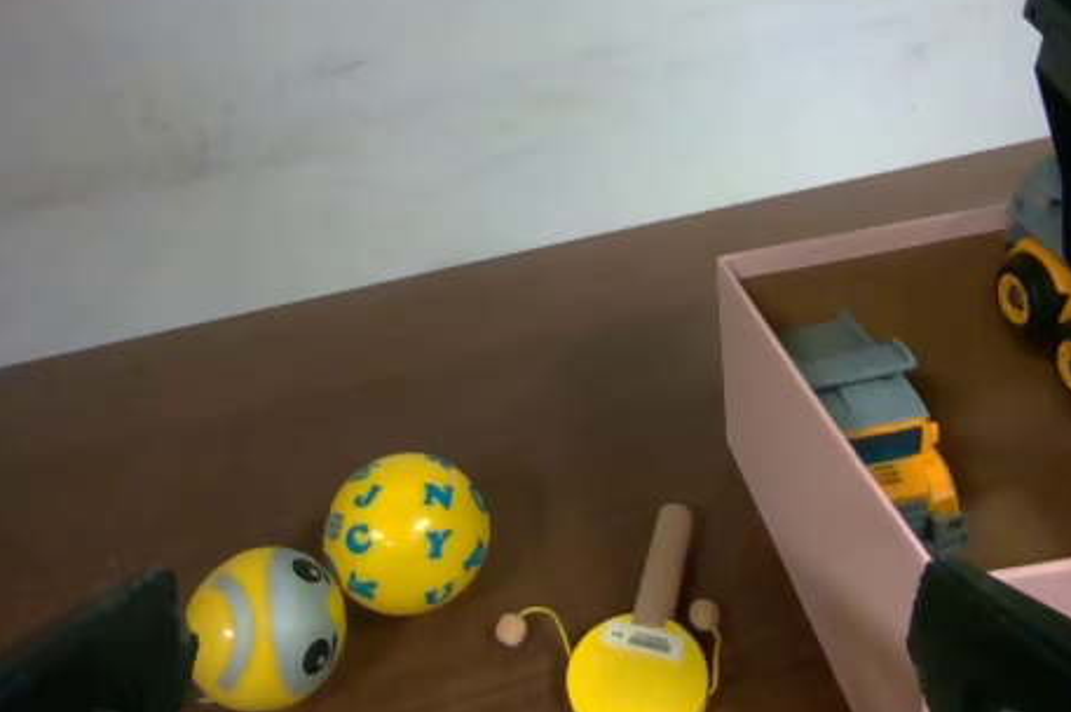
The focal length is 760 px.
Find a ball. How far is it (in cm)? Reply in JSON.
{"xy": [406, 521], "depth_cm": 28.1}
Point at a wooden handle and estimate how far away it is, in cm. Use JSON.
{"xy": [673, 530], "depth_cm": 31.3}
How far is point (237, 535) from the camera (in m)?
0.376
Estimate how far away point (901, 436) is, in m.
0.278
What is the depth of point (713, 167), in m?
0.621
